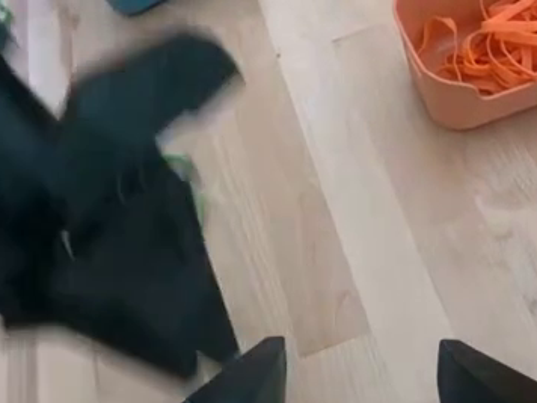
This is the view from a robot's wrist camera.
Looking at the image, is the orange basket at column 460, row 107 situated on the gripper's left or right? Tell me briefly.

From what I can see, right.

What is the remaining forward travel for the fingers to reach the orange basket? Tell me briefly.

Estimated 23.8 cm.

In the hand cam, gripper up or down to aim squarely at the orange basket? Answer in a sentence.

It's up.

